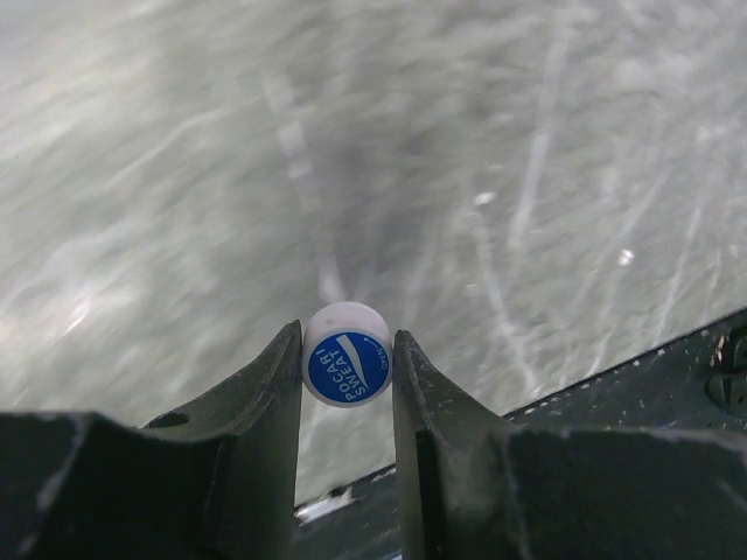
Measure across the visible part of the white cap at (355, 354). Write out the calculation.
Physical size ≈ 2.5 cm
Edges: (304, 354), (391, 354)
Apparent size = 391 - 304 = 87 px
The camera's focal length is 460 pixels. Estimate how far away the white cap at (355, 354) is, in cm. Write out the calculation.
Distance from the camera = focal length * physical size / apparent size = 460 * 2.5 / 87 = 13.2 cm
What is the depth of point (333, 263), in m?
0.21
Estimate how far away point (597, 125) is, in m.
0.24
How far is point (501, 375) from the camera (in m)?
0.27
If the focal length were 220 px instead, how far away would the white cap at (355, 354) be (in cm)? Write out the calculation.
Distance from the camera = focal length * physical size / apparent size = 220 * 2.5 / 87 = 6.3 cm
